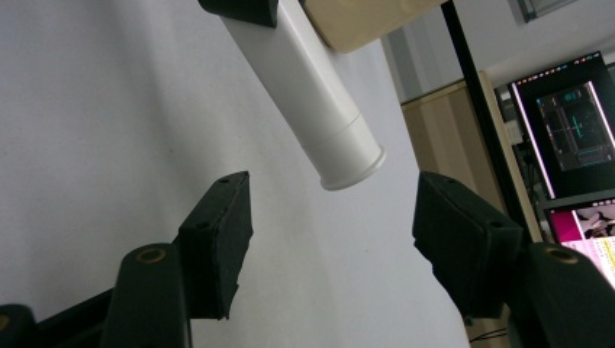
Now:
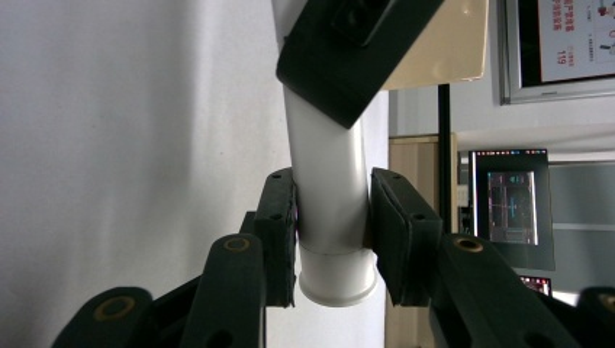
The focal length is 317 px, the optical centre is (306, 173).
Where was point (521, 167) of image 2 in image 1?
[574, 81]
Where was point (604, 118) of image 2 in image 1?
out of view
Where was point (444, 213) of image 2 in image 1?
[496, 157]
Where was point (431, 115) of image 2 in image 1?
[451, 60]
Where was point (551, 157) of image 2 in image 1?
[608, 58]
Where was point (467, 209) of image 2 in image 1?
[524, 145]
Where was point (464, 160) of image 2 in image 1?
[505, 95]
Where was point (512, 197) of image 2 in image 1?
[574, 117]
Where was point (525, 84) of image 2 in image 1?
out of view
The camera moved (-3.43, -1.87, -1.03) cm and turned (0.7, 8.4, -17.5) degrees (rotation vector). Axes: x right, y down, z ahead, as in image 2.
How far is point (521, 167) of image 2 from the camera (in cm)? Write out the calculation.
Same point in image 1: (574, 81)
Lens distortion: small
With the camera's turn undone = (574, 81) rotated by (-0.7, -8.4, 17.5) degrees = (515, 164)
Shift in x = 515 − 521 = -6 px, too small to triangulate
Depth by eye ≈ 159.2 cm
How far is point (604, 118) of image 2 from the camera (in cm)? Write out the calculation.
Same point in image 1: out of view, so can't triangulate
Depth by eye ≈ 124.7 cm
